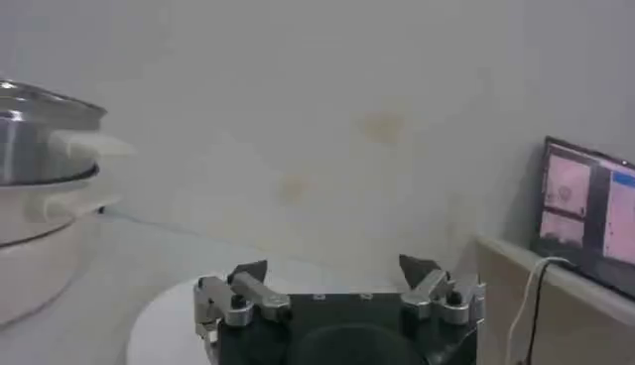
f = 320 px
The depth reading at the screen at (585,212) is 72 centimeters.
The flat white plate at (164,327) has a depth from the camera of 35 centimeters.
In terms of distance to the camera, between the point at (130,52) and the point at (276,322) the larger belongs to the point at (130,52).
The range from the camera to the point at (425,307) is 13 centimeters.
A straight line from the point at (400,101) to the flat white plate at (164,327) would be 58 centimeters long.
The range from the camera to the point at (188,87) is 62 centimeters.
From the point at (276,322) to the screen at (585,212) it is 85 centimeters.
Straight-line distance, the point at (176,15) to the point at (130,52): 11 centimeters.
